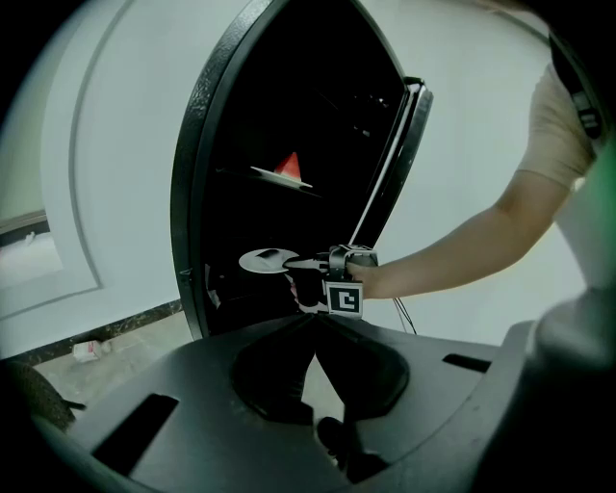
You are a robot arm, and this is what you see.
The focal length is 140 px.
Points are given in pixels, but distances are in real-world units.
The segment joining the point at x=380, y=162 and the point at x=408, y=124 has a length of 12 cm.
In this image, the depth of the point at x=380, y=162 is roughly 30 cm.
Of the point at x=408, y=124 and the point at x=333, y=285, the one sitting further away is the point at x=408, y=124.
Of the pair the point at x=261, y=264 and the point at x=388, y=255, the one farther out is the point at x=388, y=255.
